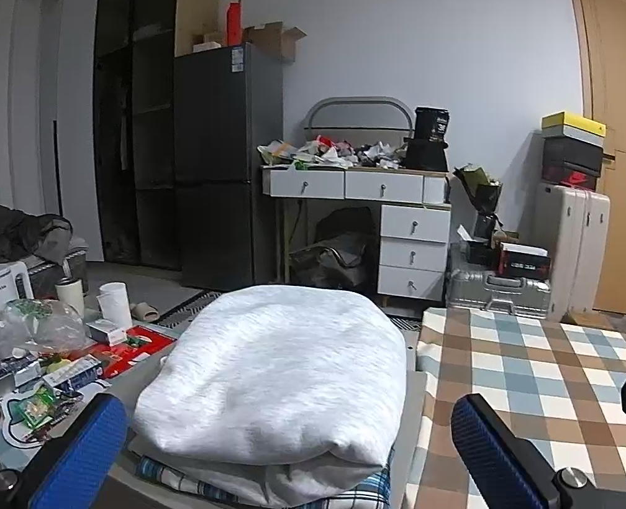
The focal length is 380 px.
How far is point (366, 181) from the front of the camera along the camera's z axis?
1.60m

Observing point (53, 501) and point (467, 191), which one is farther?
point (467, 191)

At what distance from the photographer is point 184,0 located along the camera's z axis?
1760 millimetres

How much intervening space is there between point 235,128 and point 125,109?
81.6 cm

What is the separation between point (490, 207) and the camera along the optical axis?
5.550ft

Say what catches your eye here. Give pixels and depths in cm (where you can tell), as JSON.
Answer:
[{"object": "plaid shirt", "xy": [348, 496], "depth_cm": 17.6}, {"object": "white folded garment", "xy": [276, 385]}, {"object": "tablecloth", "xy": [535, 379]}]

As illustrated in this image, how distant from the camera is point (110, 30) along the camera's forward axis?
188.0cm

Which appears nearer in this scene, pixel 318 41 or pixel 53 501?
pixel 53 501

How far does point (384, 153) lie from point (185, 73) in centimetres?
107.6

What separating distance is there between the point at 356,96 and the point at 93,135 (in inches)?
62.76

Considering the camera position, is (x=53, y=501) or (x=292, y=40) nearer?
(x=53, y=501)

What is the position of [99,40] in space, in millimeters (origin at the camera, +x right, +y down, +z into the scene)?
(-1341, -1433, 1919)

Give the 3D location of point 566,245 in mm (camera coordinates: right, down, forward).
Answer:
(1059, -61, 1344)

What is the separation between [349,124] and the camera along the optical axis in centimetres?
192.7

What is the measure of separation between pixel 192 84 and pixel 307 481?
1.94 m

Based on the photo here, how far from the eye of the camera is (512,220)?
1818mm

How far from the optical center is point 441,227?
61.24 inches

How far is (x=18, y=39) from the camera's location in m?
1.84
